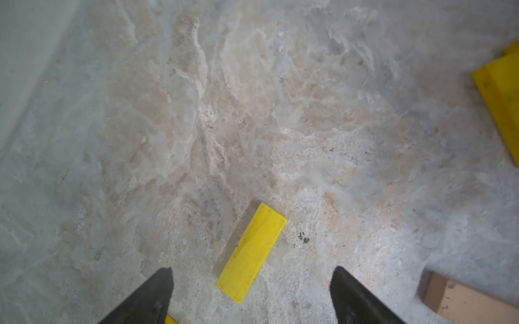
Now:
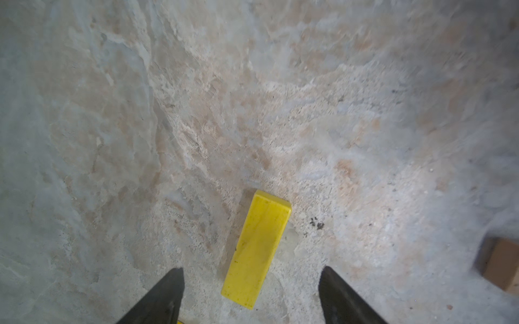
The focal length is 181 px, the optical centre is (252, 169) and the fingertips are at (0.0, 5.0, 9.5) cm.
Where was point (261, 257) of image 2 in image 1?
[256, 255]
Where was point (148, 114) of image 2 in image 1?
[190, 129]
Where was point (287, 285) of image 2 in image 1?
[272, 289]
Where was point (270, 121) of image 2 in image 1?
[281, 154]
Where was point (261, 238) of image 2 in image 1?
[259, 239]
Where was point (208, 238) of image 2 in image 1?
[213, 235]
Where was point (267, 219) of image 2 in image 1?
[267, 224]
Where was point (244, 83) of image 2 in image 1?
[267, 124]
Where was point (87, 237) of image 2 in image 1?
[104, 215]
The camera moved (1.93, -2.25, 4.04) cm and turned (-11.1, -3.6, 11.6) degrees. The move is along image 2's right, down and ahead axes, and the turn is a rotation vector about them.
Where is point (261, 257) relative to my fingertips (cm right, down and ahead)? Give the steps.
Match in image 1: (256, 255)
Lens distortion: small
Corrected for the turn = (256, 255) rotated by (11.1, 3.6, -11.6) degrees = (279, 212)
Shift in y = 212 - 257 = -45 px
Pixels from centre = 212 - 169 = 43 px
Depth = (focal length × move down - pixels from centre × move ahead) / shift = (181 × (-2.25) - 43 × 4.04) / (-45) = (-407.25 - 173.72) / (-45) = -580.97 / (-45) = 12.9 cm
Right of the camera ≈ 0.7 cm
Down from the camera ≈ 5.9 cm
Offset = (right, down, depth) - fingertips = (0.7, 5.9, 12.9) - (0.0, 5.0, 9.5) = (0.7, 0.9, 3.4) cm
Between the fingers? no
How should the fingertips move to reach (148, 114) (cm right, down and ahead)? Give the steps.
Match in image 1: (190, 129)
Lens distortion: small
Corrected for the turn = (190, 129) rotated by (11.1, 3.6, -11.6) degrees = (189, 105)
Shift in x = 189 - 148 = 41 px
Pixels from centre = 189 - 252 = -63 px
Depth = (focal length × move right - pixels from centre × move ahead) / shift = (181 × 1.93 - (-63) × 4.04) / 41 = (349.33 - (-254.52)) / 41 = 603.85 / 41 = 14.7 cm
Right of the camera ≈ -8.4 cm
Down from the camera ≈ -4.2 cm
Offset = (right, down, depth) - fingertips = (-8.4, -4.2, 14.7) - (0.0, 5.0, 9.5) = (-8.4, -9.2, 5.2) cm
Between the fingers? no
